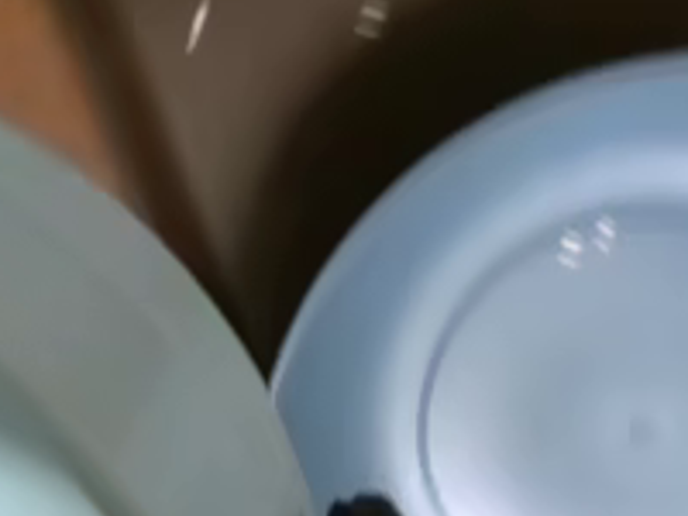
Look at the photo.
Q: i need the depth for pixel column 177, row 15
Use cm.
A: 27 cm
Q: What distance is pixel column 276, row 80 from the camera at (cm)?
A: 28 cm
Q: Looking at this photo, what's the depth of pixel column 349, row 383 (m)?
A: 0.29 m
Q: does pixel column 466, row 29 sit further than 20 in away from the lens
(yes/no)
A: No
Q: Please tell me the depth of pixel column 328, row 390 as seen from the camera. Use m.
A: 0.29 m
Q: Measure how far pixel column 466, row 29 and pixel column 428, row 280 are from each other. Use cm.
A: 6 cm
